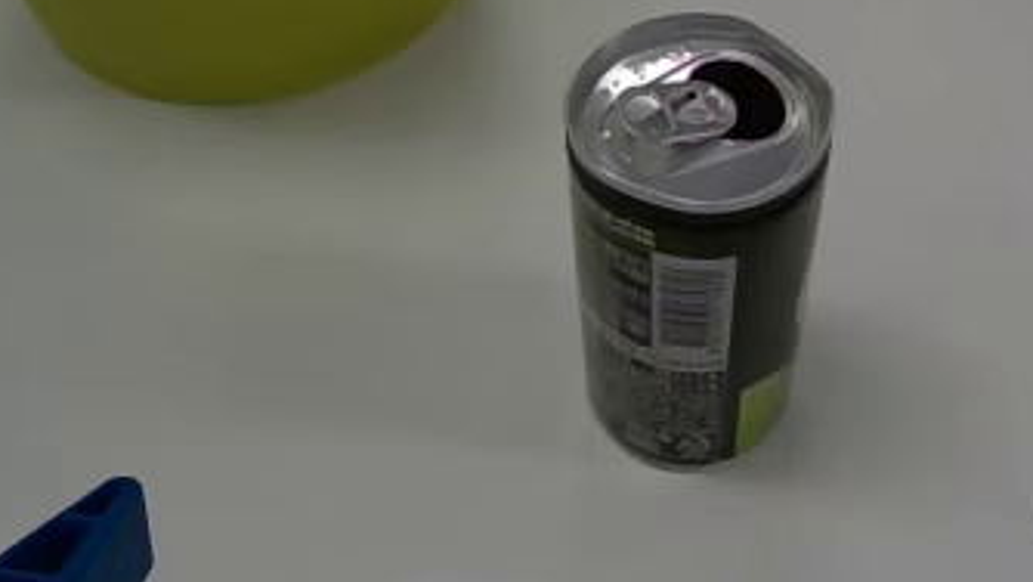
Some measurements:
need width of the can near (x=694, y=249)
~4.8 centimetres.

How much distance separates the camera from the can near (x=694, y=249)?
~22.8 centimetres.

